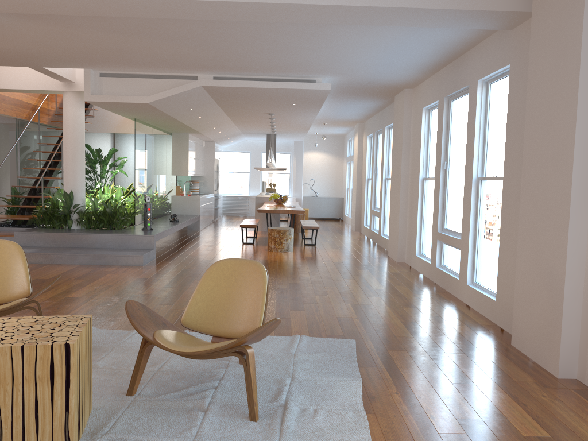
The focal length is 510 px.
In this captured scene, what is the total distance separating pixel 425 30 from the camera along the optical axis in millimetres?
4829

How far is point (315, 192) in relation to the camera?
16.4m

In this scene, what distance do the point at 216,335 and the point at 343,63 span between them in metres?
4.22

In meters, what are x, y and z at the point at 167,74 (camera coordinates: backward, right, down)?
(-7.17, -1.77, -2.05)

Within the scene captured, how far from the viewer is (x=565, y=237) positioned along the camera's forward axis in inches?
131

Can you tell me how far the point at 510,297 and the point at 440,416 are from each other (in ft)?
6.41

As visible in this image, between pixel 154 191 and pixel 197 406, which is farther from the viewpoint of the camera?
pixel 154 191

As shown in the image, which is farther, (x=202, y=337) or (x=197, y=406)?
(x=202, y=337)

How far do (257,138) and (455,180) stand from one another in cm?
1079

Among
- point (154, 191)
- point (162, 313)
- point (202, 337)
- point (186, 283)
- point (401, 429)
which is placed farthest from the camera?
point (154, 191)

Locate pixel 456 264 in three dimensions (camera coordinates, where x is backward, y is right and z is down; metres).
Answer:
(-5.96, 1.90, 0.51)

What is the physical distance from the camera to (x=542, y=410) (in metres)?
2.88

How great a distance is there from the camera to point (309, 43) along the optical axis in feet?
17.7

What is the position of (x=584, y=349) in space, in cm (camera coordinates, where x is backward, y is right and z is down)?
(-330, 188, 84)

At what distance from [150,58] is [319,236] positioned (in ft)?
20.0

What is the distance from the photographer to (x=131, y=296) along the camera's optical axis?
536cm

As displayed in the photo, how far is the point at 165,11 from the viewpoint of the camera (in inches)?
166

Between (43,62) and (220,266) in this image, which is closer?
(220,266)

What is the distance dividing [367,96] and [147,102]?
3694 mm

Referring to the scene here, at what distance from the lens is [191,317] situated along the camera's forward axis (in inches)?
126

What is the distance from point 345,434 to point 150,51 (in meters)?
4.96

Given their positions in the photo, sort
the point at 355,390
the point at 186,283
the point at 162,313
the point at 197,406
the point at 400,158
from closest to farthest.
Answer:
the point at 197,406
the point at 355,390
the point at 162,313
the point at 186,283
the point at 400,158

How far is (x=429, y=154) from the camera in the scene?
7.29 metres
